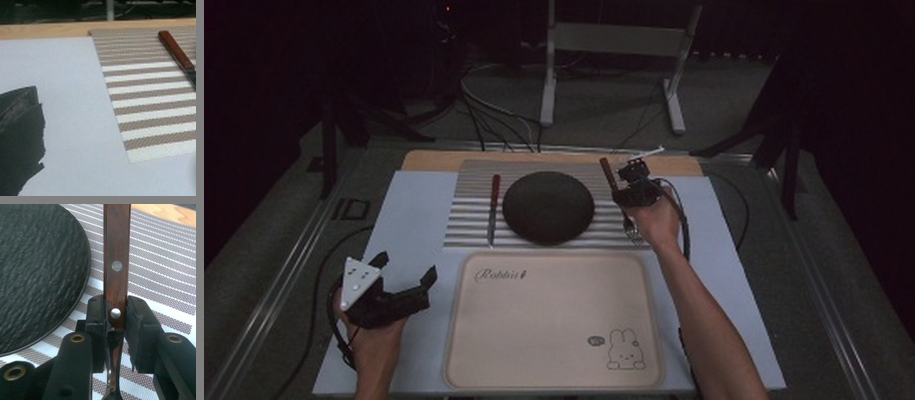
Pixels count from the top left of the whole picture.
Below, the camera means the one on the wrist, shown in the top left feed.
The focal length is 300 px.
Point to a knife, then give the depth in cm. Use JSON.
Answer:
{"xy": [194, 79], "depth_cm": 32.4}

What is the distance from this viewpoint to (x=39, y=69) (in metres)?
0.36

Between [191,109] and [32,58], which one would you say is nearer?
[191,109]

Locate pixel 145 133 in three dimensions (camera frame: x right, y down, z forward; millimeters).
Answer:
(43, 31, 266)

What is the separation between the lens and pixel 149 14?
2.07 m

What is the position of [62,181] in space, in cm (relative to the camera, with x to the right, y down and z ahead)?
(-2.4, 6.1, 23.2)

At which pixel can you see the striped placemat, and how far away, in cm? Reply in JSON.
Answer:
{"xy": [145, 102], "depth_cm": 30.1}

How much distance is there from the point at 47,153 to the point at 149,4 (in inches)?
84.37

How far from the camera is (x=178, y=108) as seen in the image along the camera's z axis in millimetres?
292

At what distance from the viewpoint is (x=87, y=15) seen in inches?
80.20

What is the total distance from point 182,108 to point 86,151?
105mm

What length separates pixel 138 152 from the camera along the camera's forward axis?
249 millimetres

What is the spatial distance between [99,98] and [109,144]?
0.211 feet

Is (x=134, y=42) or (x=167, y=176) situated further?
(x=134, y=42)

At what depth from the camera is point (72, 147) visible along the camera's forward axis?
0.26m

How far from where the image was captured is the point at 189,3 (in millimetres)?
2232

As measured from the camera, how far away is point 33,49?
39.9cm

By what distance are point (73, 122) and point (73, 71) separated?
0.289 feet
